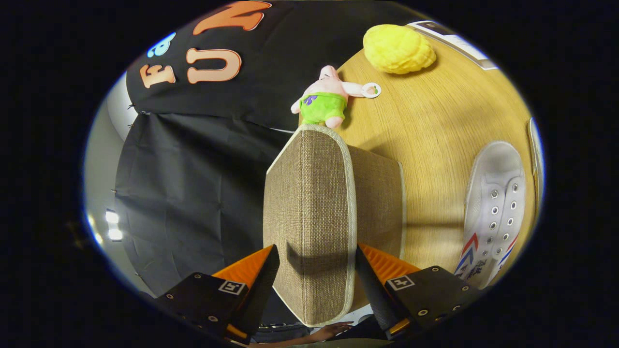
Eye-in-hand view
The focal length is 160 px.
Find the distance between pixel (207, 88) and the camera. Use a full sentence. Measured from the camera, pixel (207, 88) is 23.7 in away.
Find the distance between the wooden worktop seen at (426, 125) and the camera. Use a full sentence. Measured from the camera, the wooden worktop seen at (426, 125) is 7.9 in away.
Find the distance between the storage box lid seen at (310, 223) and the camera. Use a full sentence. Measured from the camera, the storage box lid seen at (310, 223) is 4.7 in away.
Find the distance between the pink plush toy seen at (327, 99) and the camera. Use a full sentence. Measured from the camera, the pink plush toy seen at (327, 99) is 13.5 in away.
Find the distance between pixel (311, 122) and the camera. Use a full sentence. Measured from the camera, pixel (311, 122) is 16.1 in away.
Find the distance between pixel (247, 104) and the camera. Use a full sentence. Measured from the camera, pixel (247, 104) is 32.1 in away.
